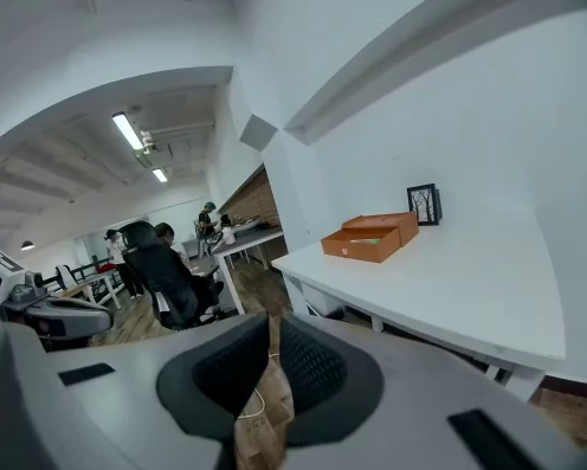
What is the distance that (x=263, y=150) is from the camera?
158.7 centimetres

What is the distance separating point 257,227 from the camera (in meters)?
2.67

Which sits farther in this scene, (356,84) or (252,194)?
(252,194)

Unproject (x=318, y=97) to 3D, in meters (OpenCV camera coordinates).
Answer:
(0.175, -0.829, 0.926)

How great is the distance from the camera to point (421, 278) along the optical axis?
334 millimetres

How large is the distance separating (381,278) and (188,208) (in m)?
6.15

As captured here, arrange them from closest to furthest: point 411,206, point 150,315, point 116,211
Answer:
point 411,206 < point 150,315 < point 116,211

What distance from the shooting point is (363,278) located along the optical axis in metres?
0.42

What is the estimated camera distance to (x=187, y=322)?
4.215ft

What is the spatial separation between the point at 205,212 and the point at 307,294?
3.12 metres

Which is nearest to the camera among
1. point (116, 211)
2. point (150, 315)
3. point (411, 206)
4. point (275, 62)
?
point (411, 206)

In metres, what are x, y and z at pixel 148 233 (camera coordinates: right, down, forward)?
(-1.098, 0.004, 1.114)

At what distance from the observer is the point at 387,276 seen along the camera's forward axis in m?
0.40

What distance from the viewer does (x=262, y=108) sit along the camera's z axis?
116.5 cm

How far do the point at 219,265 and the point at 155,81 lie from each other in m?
1.87

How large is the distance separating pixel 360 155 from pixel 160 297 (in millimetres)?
1822

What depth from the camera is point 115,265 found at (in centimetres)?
309.5

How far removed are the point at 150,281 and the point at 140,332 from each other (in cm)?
164.0

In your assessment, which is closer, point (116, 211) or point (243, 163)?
point (243, 163)

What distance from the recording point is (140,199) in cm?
456.2

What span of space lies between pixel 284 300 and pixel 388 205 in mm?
1730

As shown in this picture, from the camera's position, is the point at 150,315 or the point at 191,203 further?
the point at 191,203

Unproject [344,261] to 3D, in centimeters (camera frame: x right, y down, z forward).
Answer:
(16.3, 8.2, 56.3)
